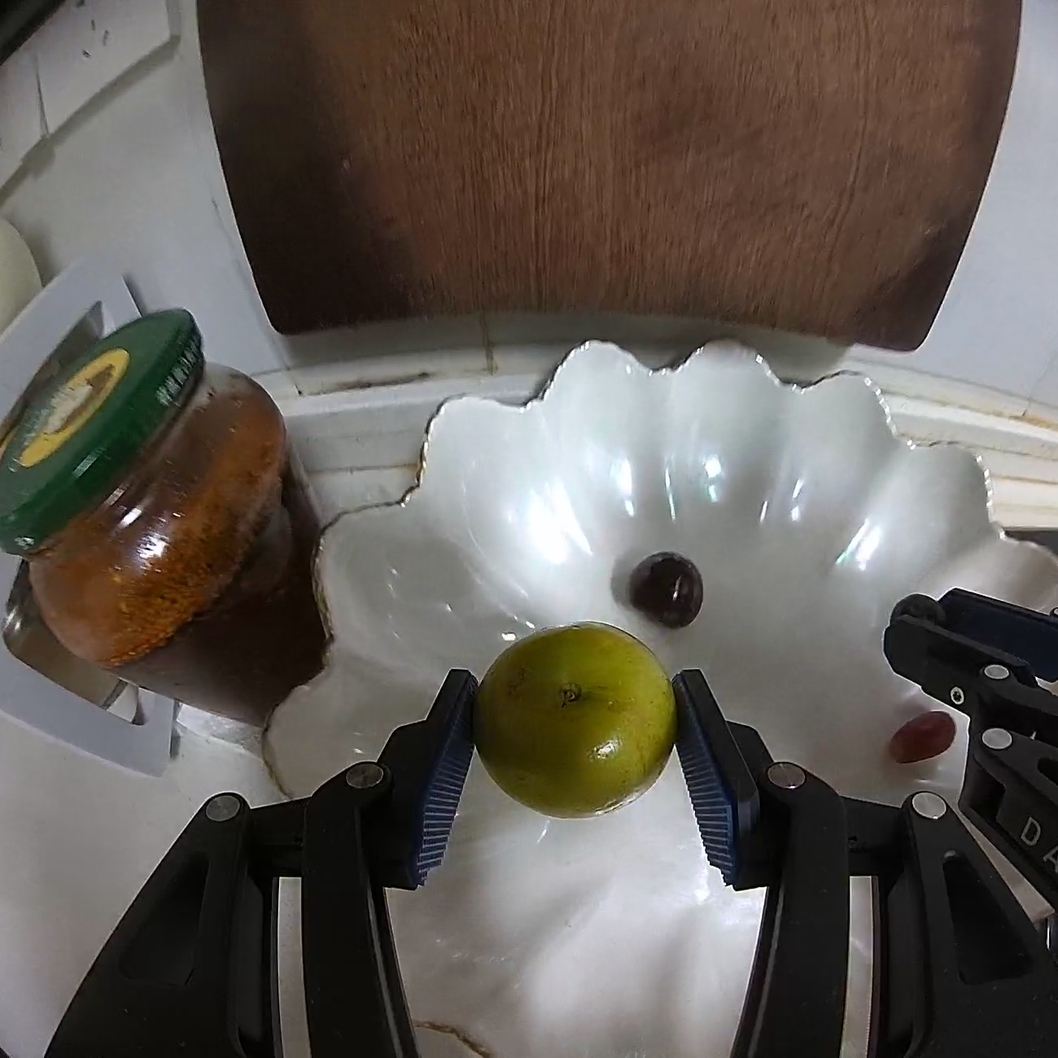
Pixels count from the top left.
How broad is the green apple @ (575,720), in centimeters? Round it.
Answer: Roughly 4 cm.
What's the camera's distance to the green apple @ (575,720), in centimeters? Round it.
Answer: Roughly 9 cm.
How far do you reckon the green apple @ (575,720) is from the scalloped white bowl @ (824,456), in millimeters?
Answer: Roughly 176 mm.
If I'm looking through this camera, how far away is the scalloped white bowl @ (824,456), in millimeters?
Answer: Roughly 205 mm.
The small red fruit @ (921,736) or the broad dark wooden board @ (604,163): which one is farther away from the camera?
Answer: The small red fruit.
